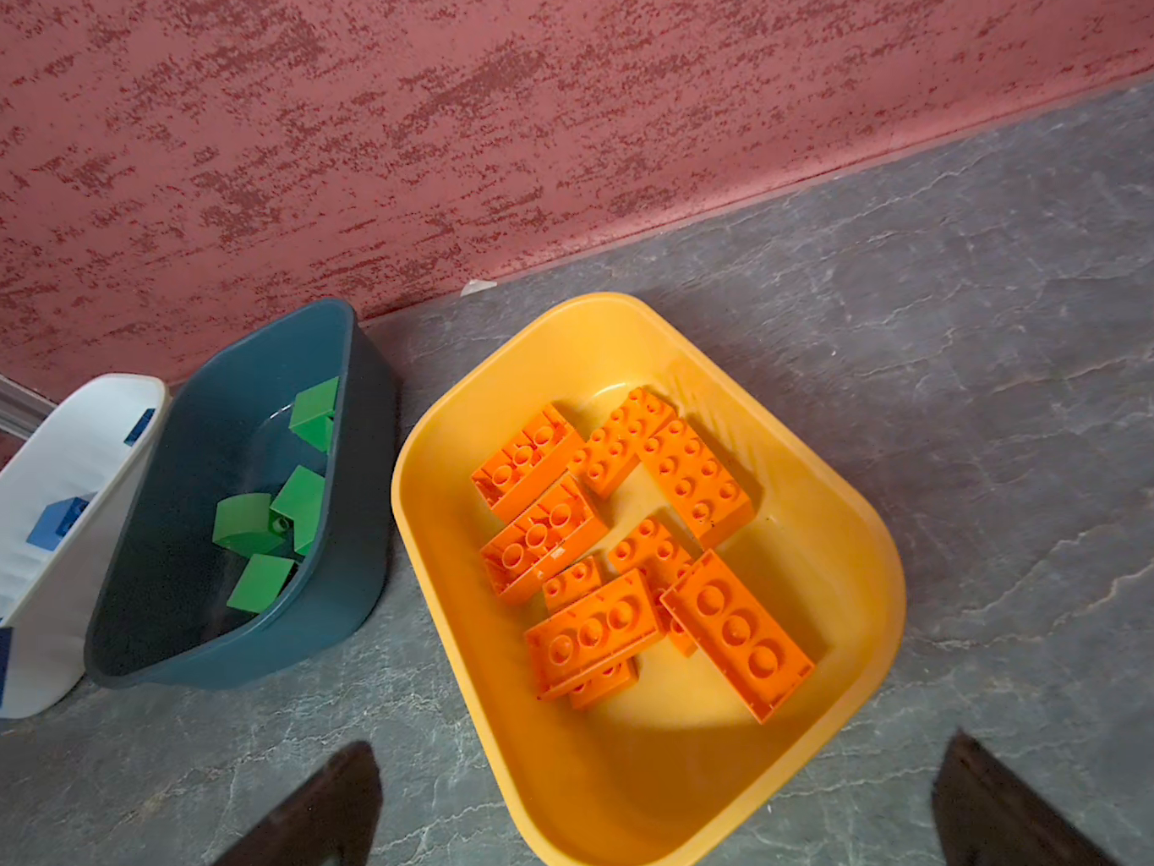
Q1. What is the larger object in real life, the yellow container near column 634, row 781 or the orange lego near column 746, row 644?
A1. The yellow container.

Q2. Moving the orange lego near column 746, row 644 so it sits at the dark teal container near column 166, row 633: farther from the camera, or closer to the camera?
A2. Farther.

Q3. Direction check: does moving the orange lego near column 746, row 644 to the dark teal container near column 166, row 633 mean going left or right in the image?
A3. Left.

Q4. Determine if the yellow container near column 634, row 781 sits right or left of the dark teal container near column 166, row 633 in the picture.
A4. Right.

Q5. In this photo, which way must the yellow container near column 634, row 781 travel vertically to reach the orange lego near column 746, row 644: up or down?
A5. Up.

